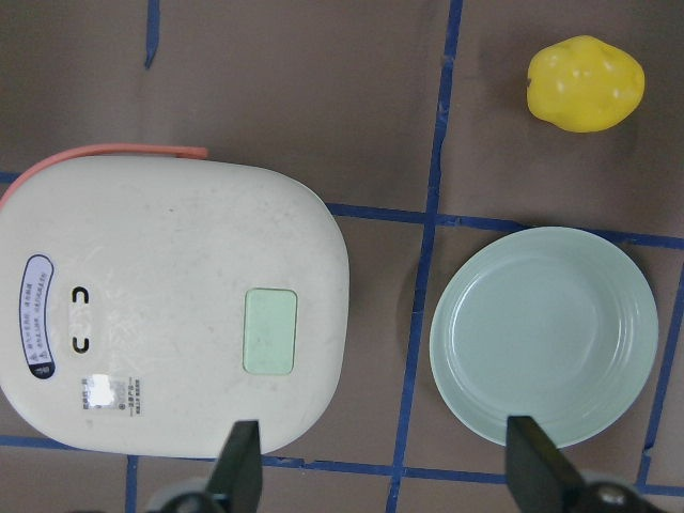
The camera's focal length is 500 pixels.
A string stretched from the spot at (33, 239) to the spot at (636, 131) would measure 45.7 centimetres.
The spot at (314, 53) is at a depth of 41.3 centimetres.
Between the spot at (165, 362) and the spot at (588, 323), the more distant from the lens is the spot at (588, 323).
From the lens, the spot at (387, 341) is about 45.3 centimetres away.
Looking through the camera, the spot at (635, 193) is about 43.8 centimetres away.
The camera sees the spot at (636, 131) at a depth of 42.9 centimetres.
